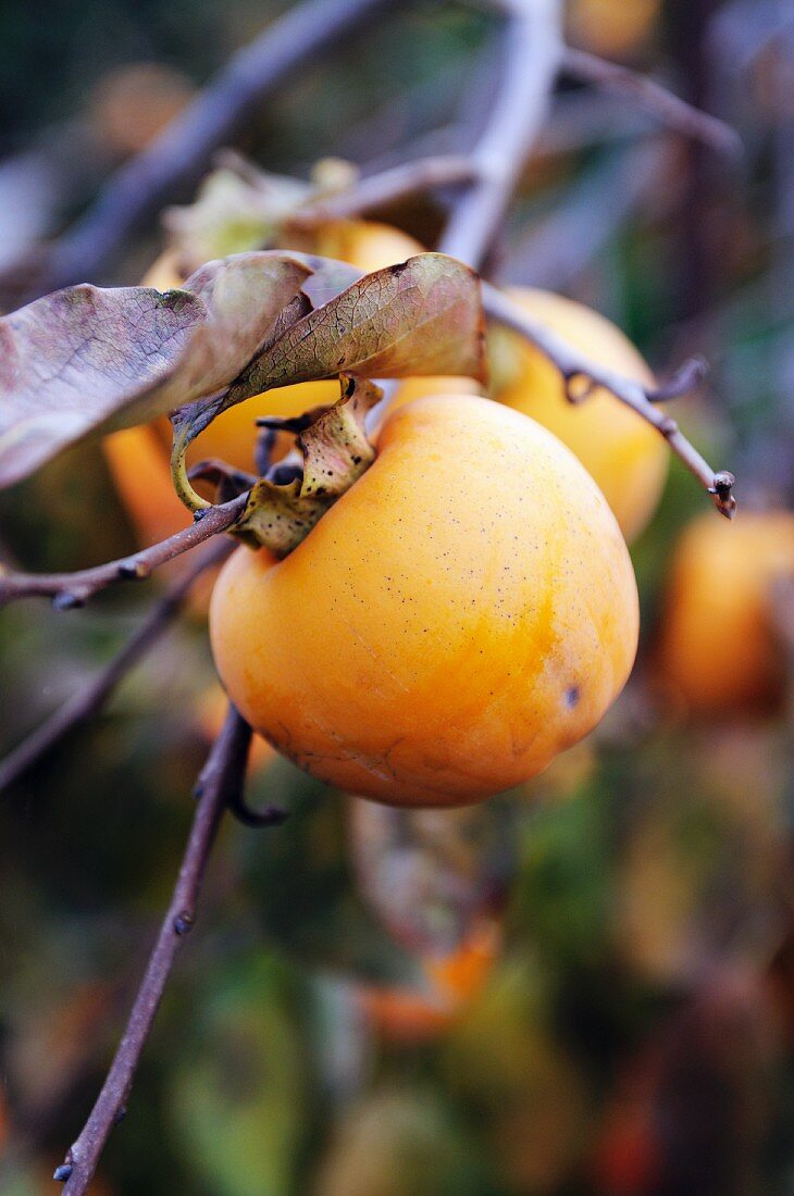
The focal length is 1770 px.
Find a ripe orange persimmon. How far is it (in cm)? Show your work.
Pixel: (436, 613)
Opposite edges: (264, 736), (598, 491)
Span in the image = √((598 - 264)² + (736 - 491)²) = 414 px
Actual span ≈ 6.4 cm
Depth = focal length · actual span / span in the image = 1770 · 6.4 / 414 = 27.4 cm
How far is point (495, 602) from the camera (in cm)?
27.1
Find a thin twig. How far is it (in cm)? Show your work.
Pixel: (610, 382)
Opposite edges: (483, 288), (734, 499)
Span in the image = √((734 - 483)² + (499 - 288)²) = 328 px
Actual span ≈ 5.8 cm
Depth = focal length · actual span / span in the image = 1770 · 5.8 / 328 = 31.3 cm
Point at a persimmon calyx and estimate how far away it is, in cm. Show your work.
Pixel: (321, 470)
Opposite edges: (259, 547), (375, 386)
Span in the image = √((375 - 259)² + (547 - 386)²) = 198 px
Actual span ≈ 3.1 cm
Depth = focal length · actual span / span in the image = 1770 · 3.1 / 198 = 27.7 cm
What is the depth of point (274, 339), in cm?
25.2
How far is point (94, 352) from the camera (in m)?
0.240
